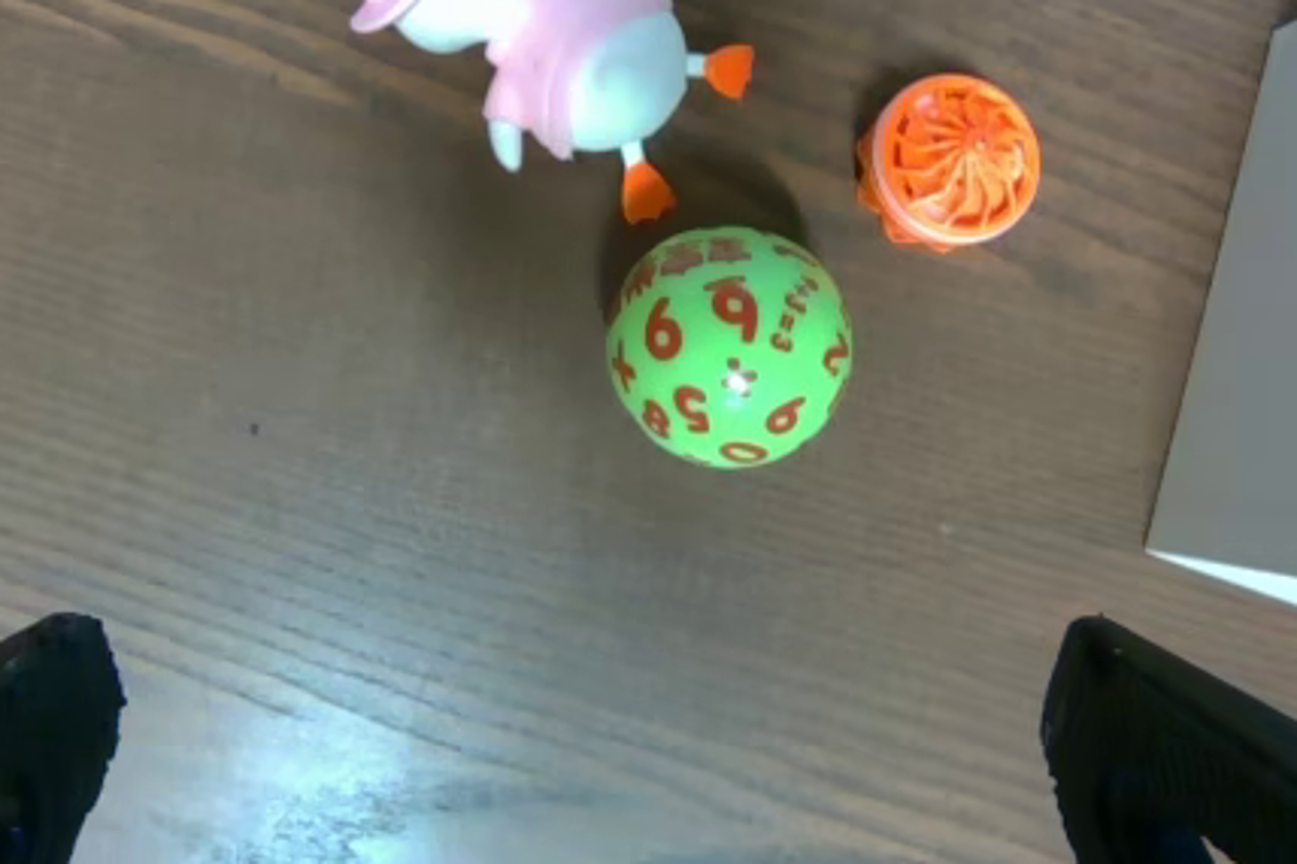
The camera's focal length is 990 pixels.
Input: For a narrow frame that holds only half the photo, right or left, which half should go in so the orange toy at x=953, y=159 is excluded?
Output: left
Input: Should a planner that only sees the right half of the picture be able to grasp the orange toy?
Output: yes
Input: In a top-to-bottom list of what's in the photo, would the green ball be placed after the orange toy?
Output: yes
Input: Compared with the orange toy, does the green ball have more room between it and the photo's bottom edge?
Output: no
